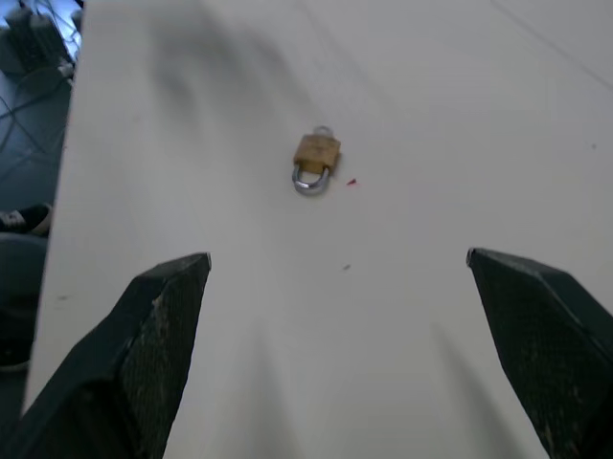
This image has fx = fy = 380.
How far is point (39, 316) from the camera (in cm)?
16.9
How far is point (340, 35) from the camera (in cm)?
30.6
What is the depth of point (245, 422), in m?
0.133
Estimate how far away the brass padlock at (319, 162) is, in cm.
21.3
